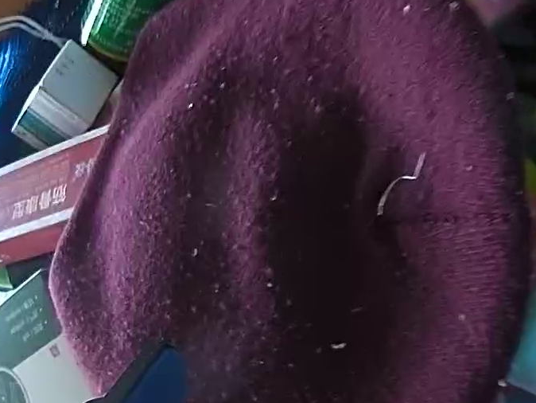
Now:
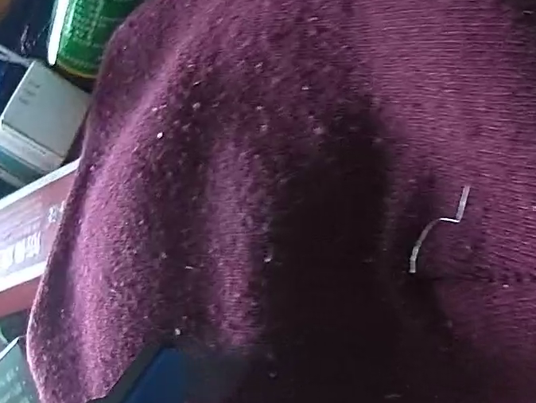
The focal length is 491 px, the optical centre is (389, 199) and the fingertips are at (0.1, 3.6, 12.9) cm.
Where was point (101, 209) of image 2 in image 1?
[134, 161]
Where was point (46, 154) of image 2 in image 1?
[75, 120]
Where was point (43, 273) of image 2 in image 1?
[70, 216]
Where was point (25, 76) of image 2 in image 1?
[60, 52]
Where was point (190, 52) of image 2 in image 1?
[219, 44]
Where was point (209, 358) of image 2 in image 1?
[220, 274]
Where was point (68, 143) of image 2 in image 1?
[95, 112]
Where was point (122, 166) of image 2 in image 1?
[155, 128]
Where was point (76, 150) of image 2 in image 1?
[104, 118]
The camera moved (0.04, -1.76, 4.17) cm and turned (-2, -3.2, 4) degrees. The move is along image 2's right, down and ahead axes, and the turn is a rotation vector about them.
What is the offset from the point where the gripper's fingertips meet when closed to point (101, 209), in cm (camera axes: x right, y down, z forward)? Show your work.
In image 1: (134, 161)
Lens distortion: too large to triangulate
Depth by eye ~ 13.5 cm
Right of the camera ~ -9.1 cm
Down from the camera ~ 0.3 cm
From the fingertips = (right, down, depth) - fingertips = (-9.1, 0.3, 13.5) - (0.1, 3.6, 12.9) = (-9.2, -3.3, 0.6) cm
Would closing now pinch that exact spot? no
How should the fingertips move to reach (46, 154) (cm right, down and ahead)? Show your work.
In image 1: (75, 120)
Lens distortion: too large to triangulate
Depth by eye ~ 17.9 cm
Right of the camera ~ -15.3 cm
Down from the camera ~ -2.0 cm
From the fingertips = (right, down, depth) - fingertips = (-15.3, -2.0, 17.9) - (0.1, 3.6, 12.9) = (-15.4, -5.6, 5.0) cm
Would closing now pinch that exact spot? no
